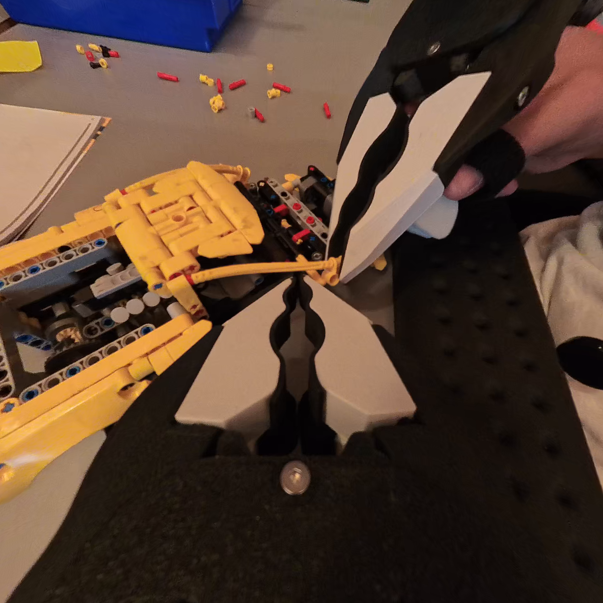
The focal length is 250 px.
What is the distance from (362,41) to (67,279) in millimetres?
513

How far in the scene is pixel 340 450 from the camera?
0.459ft

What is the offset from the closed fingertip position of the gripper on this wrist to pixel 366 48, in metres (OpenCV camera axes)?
(0.097, -0.363, 0.226)

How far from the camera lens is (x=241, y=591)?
0.122ft

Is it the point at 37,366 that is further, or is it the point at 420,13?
the point at 37,366

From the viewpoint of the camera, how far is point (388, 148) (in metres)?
0.137

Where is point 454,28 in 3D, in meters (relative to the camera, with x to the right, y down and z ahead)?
(0.067, -0.120, 0.111)

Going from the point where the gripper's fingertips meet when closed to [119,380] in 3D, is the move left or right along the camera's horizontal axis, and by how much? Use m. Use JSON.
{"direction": "left", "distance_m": 0.073}

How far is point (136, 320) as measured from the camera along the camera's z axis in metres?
0.123

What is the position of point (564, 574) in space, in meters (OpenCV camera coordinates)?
(0.112, 0.117, 0.108)

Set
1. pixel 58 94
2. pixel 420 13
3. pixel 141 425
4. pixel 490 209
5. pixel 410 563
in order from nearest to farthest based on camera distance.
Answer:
pixel 410 563
pixel 141 425
pixel 420 13
pixel 490 209
pixel 58 94

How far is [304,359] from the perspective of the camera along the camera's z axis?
16.3cm

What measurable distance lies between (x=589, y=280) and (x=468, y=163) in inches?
6.12

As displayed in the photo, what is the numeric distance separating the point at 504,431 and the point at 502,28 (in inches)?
7.09

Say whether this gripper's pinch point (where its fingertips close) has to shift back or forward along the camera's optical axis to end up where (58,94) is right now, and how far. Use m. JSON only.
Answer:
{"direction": "forward", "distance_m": 0.119}

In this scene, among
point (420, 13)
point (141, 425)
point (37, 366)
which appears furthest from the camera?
point (37, 366)

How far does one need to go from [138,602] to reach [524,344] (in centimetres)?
20.2

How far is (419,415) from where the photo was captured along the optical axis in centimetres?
6.5

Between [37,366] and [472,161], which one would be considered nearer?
[472,161]

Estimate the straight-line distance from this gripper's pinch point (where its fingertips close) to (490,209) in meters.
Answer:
0.177

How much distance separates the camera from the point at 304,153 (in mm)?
257

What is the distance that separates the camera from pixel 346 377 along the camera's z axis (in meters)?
0.075

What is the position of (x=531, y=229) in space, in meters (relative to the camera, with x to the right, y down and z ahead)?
(0.222, -0.069, 0.244)

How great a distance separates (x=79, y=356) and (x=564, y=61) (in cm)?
26.4

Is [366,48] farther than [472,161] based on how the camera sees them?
Yes

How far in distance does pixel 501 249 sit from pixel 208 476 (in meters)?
0.232

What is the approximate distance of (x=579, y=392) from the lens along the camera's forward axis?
0.540 feet
